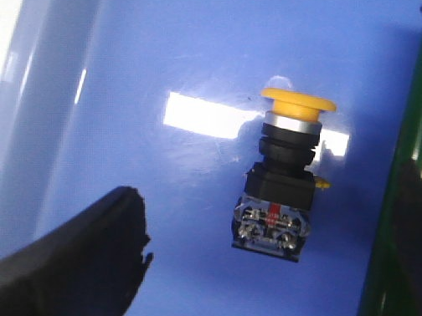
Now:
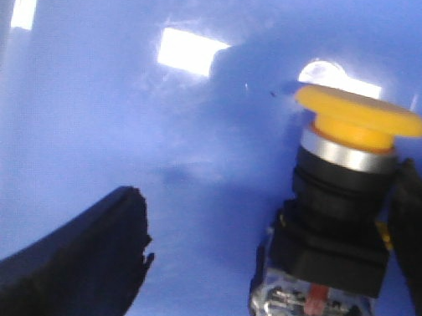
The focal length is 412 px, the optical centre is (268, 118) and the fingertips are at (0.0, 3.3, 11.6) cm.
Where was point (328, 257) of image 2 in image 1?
[279, 184]
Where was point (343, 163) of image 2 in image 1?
[288, 128]
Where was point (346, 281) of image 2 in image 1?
[290, 200]
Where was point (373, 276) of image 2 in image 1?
[307, 196]
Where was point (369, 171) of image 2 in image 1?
[304, 132]
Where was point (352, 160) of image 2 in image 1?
[294, 125]
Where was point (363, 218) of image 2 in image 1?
[301, 163]
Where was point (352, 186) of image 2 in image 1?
[293, 141]
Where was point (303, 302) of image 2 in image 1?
[265, 216]
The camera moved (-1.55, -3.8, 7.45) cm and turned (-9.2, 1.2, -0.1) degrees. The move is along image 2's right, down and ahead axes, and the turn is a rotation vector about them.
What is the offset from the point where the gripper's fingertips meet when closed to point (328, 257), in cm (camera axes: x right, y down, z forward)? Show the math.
In image 1: (279, 184)
Lens distortion: small
Corrected for the turn = (279, 184) rotated by (9.2, -1.2, 0.1) degrees = (270, 117)
Parallax in y = 117 - 257 = -140 px
Pixels from centre = 117 - 118 = -1 px
Depth = (focal length × move down - pixels from centre × move ahead) / parallax = (412 × (-3.8) - (-1) × 7.45) / (-140) = (-1565.6 - (-7.45)) / (-140) = -1558.15 / (-140) = 11.1 cm
Right of the camera = (x - centre x) × depth / focal length = (328 - 268) × 11.1 / 412 = 1.6 cm
Down from the camera = (y - centre y) × depth / focal length = (257 - 118) × 11.1 / 412 = 3.7 cm
Offset = (right, down, depth) - fingertips = (1.6, 3.7, 11.1) - (0.0, 3.3, 11.6) = (1.6, 0.4, -0.5) cm
If I closed now, would that point be between the fingertips? yes
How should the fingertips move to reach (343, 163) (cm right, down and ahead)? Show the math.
In image 1: (288, 128)
Lens distortion: small
Corrected for the turn = (288, 128) rotated by (9.2, -1.2, 0.1) degrees = (280, 62)
Parallax in y = 62 - 163 = -101 px
Pixels from centre = 62 - 118 = -56 px
Depth = (focal length × move down - pixels from centre × move ahead) / parallax = (412 × (-3.8) - (-56) × 7.45) / (-101) = (-1565.6 - (-417.2)) / (-101) = -1148.4 / (-101) = 11.4 cm
Right of the camera = (x - centre x) × depth / focal length = (343 - 268) × 11.4 / 412 = 2.1 cm
Down from the camera = (y - centre y) × depth / focal length = (163 - 118) × 11.4 / 412 = 1.2 cm
Offset = (right, down, depth) - fingertips = (2.1, 1.2, 11.4) - (0.0, 3.3, 11.6) = (2.1, -2.1, -0.2) cm
If I closed now, would that point be between the fingertips? no
